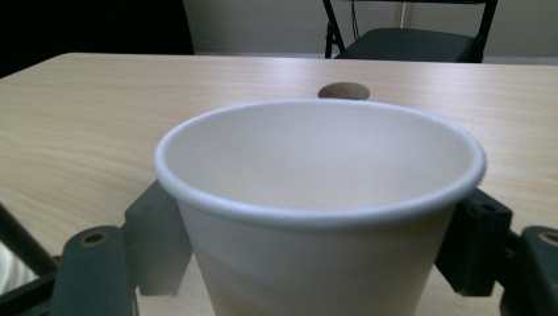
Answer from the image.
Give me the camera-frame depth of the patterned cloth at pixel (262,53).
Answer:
patterned cloth not found
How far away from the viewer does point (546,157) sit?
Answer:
18.1cm
